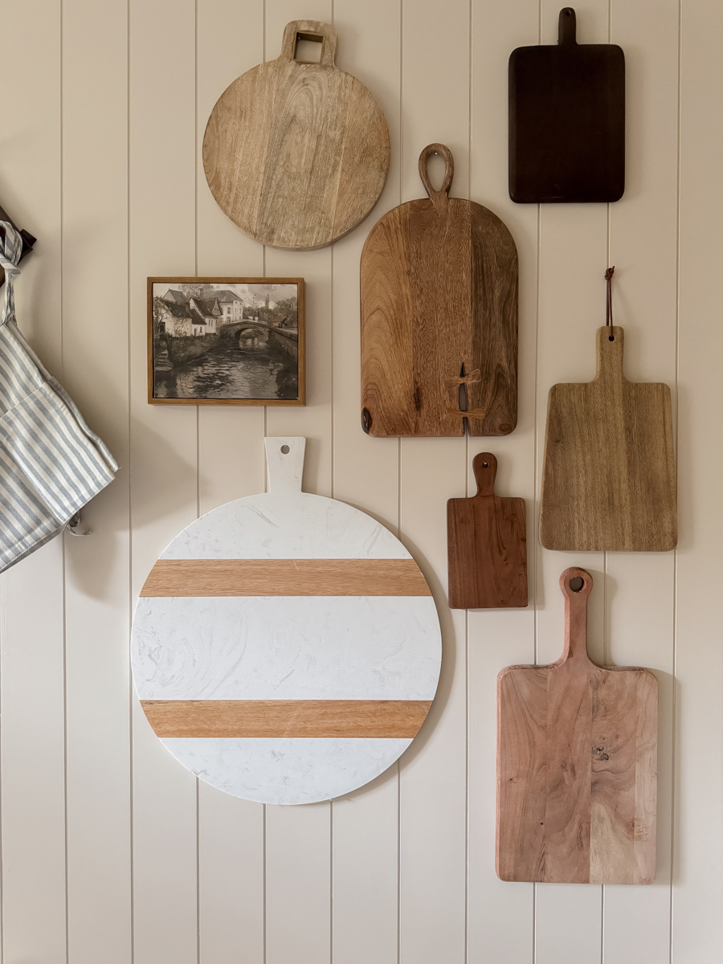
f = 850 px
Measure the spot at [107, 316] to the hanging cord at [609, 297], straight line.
27.1 inches

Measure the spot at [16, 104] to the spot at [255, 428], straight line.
21.5 inches

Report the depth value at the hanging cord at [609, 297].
45.5 inches

